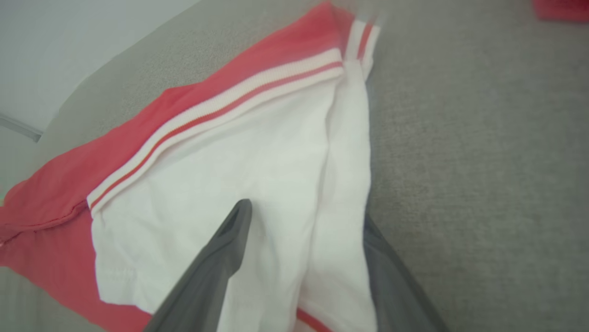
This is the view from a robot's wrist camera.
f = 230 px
Give me the range from the camera to the point at (204, 265).
A) 4.4 inches
B) 1.7 inches
C) 2.8 inches
D) 1.1 inches
C)
Can you measure the point at (421, 117) to the point at (294, 54)?
A) 2.4 inches
B) 4.6 inches
A)
What is the distance between the camera and the point at (421, 117)?
A) 13.0 inches
B) 3.6 inches
C) 6.9 inches
B)
Would you say the point at (294, 54) or the point at (215, 285) is farther from the camera?
A) the point at (215, 285)
B) the point at (294, 54)
B)
which one closer to camera, the point at (183, 297) or the point at (135, 275)?
A) the point at (135, 275)
B) the point at (183, 297)
B)
Report the point-to-point distance between the point at (183, 297) and the point at (215, 285).
0.4 inches
Determine whether the point at (421, 251) is positioned at a distance of less than 4 inches from the camera.
A) Yes
B) No
A)
How far does the point at (421, 251) sit from the point at (135, 275)?
A) 11.2 inches
B) 5.1 inches
B)
